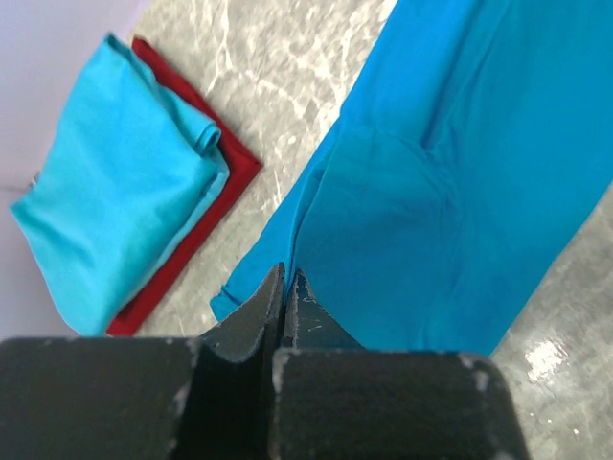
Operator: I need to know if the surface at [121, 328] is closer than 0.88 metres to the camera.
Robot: Yes
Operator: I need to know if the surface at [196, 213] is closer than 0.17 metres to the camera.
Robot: No
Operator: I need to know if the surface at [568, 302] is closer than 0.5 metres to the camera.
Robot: Yes
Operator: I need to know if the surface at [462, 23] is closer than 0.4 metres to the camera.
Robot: Yes
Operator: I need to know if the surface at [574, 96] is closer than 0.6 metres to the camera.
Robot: Yes
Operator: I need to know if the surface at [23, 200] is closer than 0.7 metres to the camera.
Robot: Yes
